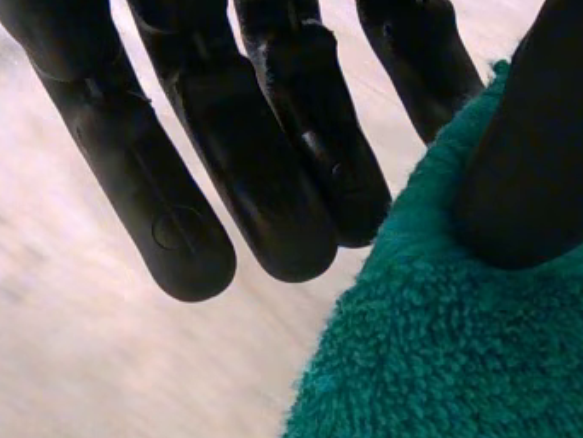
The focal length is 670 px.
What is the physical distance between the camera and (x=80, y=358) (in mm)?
587

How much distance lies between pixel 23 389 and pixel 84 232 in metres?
0.16

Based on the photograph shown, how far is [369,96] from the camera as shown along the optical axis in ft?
2.46

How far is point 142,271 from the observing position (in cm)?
63.4

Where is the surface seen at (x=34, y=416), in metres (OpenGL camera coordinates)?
(-0.209, -0.163, -0.560)

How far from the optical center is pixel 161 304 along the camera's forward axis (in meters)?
0.61

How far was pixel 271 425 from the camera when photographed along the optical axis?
548 mm

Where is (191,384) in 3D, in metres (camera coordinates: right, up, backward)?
(-0.084, -0.141, -0.571)

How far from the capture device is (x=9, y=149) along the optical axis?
717mm

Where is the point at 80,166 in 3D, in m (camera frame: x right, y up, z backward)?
(-0.207, 0.051, -0.704)

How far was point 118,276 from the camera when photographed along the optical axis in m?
0.63

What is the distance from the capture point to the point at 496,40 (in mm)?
799

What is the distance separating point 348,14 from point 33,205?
0.42 m

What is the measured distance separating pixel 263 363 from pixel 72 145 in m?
0.31

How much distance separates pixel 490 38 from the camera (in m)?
0.80
